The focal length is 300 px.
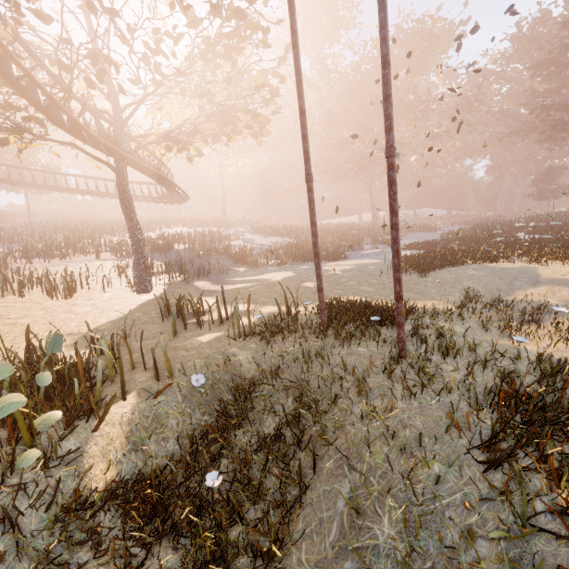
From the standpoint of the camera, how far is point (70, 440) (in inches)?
171

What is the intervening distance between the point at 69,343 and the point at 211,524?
7.92 meters

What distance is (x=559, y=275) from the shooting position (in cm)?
1099

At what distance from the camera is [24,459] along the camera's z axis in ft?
11.5

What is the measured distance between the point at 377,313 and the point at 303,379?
267 cm

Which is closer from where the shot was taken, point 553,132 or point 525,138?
point 553,132

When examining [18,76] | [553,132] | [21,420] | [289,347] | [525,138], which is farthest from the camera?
[525,138]

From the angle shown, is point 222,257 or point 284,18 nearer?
point 222,257

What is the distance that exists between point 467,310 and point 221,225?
127 ft

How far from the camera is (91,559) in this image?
3.52 meters

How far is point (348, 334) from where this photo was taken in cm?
660

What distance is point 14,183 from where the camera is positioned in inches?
1108

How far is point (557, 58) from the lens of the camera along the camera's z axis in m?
39.1

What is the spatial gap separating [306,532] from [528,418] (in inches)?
129

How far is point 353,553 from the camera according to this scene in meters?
3.13

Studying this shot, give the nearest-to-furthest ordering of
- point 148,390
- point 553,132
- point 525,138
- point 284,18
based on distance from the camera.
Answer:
point 148,390, point 553,132, point 284,18, point 525,138

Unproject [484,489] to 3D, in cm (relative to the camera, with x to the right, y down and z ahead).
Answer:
(210, 216, 311)

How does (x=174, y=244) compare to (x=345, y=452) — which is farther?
(x=174, y=244)

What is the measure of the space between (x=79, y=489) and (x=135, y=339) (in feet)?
18.9

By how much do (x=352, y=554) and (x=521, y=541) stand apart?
62.2 inches

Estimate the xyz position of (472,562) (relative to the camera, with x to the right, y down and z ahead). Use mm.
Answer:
(1765, 2608, 2784)

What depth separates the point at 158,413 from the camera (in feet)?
17.5

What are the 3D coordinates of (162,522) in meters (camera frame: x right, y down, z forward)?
(-1.59, 3.10, 3.93)
